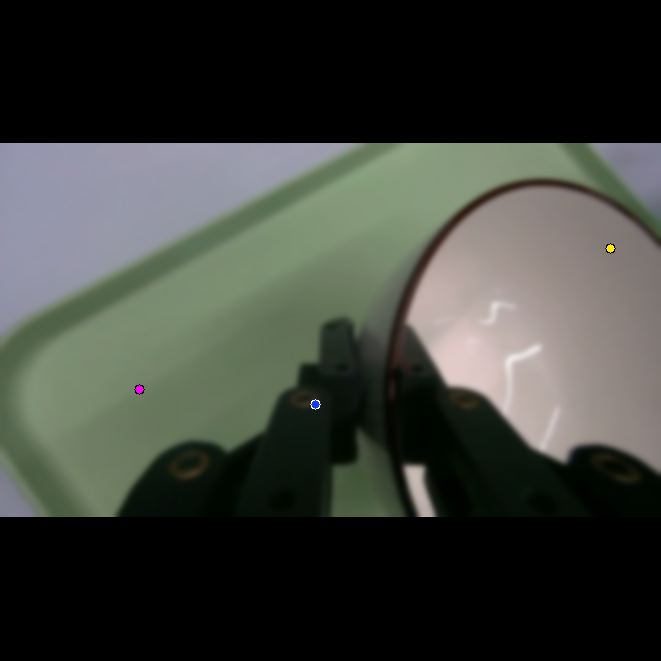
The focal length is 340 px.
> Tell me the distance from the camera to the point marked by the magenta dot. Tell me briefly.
162 millimeters or so.
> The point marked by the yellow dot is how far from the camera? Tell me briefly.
Its depth is about 151 millimeters.
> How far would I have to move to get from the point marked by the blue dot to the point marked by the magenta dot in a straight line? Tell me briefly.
The distance is about 127 millimeters.
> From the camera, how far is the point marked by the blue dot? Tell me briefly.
Depth: 71 millimeters.
